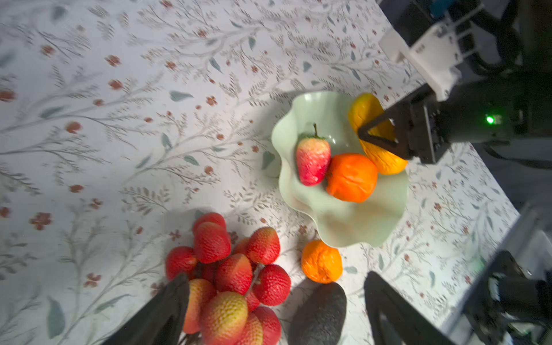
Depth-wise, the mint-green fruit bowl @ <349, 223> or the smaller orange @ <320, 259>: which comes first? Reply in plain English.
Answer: Looks like the smaller orange.
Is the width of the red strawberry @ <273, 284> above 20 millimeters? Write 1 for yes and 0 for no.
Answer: 1
